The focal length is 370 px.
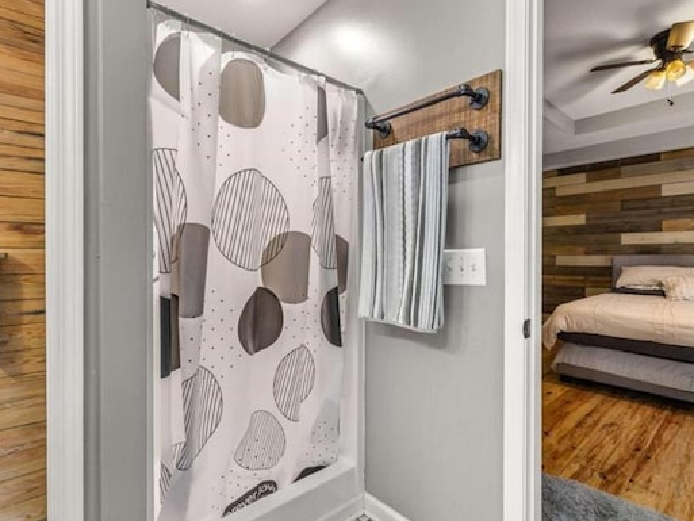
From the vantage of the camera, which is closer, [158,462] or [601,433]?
[158,462]

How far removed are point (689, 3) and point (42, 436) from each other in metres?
3.85

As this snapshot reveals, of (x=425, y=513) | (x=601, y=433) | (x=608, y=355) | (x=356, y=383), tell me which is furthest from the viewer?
(x=608, y=355)

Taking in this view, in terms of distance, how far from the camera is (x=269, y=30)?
2087 mm

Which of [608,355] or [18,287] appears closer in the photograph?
[18,287]

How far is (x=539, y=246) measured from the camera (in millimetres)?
1122

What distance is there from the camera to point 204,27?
3.97ft

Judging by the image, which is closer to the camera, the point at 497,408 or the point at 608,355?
the point at 497,408

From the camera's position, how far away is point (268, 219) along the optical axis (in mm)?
1351

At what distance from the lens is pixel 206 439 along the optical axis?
1237 millimetres

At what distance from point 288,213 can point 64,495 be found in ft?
3.18

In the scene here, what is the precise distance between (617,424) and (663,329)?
807mm

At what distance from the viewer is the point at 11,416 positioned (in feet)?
4.87

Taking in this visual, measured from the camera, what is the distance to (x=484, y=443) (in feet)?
3.93

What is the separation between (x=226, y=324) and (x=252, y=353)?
0.15 metres

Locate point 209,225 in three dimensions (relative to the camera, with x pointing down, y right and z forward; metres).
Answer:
(-0.11, -0.44, 1.22)

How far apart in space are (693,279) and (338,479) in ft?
12.9

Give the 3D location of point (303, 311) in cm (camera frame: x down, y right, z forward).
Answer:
(20, -17, 145)

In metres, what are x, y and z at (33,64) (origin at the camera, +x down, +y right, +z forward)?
(-0.79, -1.25, 1.53)

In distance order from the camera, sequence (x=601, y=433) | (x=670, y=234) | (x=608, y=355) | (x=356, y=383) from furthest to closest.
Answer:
(x=670, y=234) → (x=608, y=355) → (x=601, y=433) → (x=356, y=383)

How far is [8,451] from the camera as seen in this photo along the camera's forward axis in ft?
4.82

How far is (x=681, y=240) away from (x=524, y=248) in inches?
164

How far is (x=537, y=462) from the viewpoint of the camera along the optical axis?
111 centimetres
